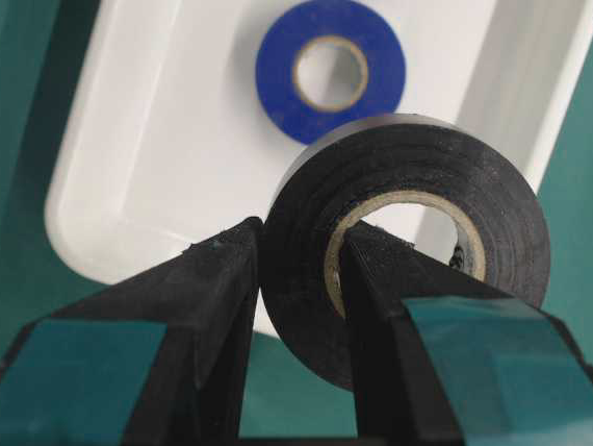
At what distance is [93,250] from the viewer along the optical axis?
0.334 m

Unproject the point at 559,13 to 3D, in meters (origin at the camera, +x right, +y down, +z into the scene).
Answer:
(0.128, -0.102, 0.320)

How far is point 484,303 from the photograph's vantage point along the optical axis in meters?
0.100

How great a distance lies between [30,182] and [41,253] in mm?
39

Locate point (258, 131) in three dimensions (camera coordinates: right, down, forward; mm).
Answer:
(-20, -49, 352)

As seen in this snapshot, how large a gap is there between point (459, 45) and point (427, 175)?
227 millimetres

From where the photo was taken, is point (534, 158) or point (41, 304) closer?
point (534, 158)

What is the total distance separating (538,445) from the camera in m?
0.070

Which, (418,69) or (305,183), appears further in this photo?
(418,69)

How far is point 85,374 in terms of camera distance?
0.271 feet

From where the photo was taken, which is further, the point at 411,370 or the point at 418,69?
the point at 418,69

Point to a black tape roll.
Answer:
[405, 238]

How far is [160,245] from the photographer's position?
14.11 inches

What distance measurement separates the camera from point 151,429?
0.073 meters

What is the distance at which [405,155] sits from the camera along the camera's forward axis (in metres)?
0.141

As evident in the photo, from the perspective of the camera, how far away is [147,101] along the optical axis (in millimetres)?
348

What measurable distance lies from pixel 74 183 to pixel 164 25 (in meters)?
0.095

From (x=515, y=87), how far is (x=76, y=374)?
0.995 ft
